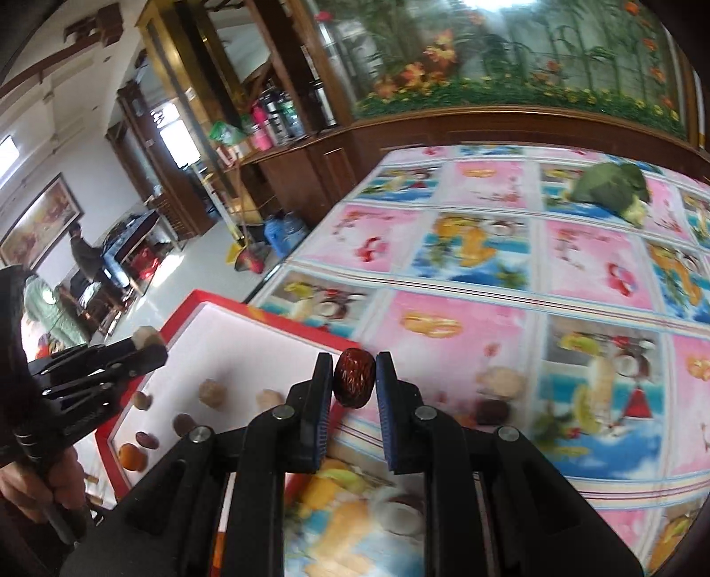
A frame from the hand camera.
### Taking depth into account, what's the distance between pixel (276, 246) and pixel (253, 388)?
Roughly 157 centimetres.

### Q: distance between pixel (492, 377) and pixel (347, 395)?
Roughly 12 centimetres.

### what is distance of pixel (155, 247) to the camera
Roughly 332 centimetres.

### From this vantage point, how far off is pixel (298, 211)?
Roughly 165 centimetres.

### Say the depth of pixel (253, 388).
Roughly 22 centimetres.

